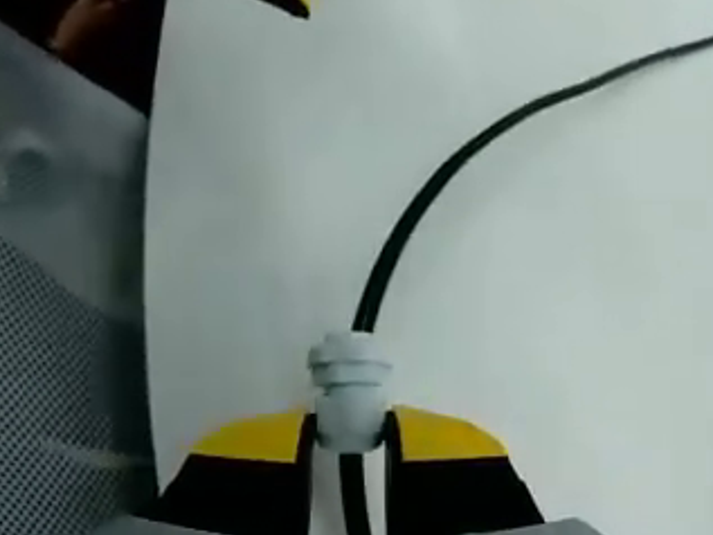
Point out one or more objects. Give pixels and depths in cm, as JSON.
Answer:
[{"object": "gland", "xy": [349, 390], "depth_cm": 12.2}]

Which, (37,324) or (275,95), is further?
(275,95)

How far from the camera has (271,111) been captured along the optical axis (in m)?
0.268

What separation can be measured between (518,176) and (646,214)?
72 millimetres

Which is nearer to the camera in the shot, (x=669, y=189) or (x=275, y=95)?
(x=669, y=189)

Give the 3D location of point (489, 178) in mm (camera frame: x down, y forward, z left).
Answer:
(-43, 230, -67)

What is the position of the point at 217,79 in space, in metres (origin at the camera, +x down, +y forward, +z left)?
(-0.122, 0.286, 0.092)

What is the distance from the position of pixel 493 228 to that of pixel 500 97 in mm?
83

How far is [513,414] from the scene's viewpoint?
0.186 m

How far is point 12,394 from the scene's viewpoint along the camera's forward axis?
16.9 cm

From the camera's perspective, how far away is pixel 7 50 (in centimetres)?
19.5

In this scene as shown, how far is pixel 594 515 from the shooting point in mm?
162

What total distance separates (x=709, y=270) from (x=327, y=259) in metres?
0.194

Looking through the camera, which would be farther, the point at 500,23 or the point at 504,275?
the point at 500,23

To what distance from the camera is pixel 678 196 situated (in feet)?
0.686

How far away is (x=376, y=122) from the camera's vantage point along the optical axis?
0.830ft

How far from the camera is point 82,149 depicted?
23.8 centimetres

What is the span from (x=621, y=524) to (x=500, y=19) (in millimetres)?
299
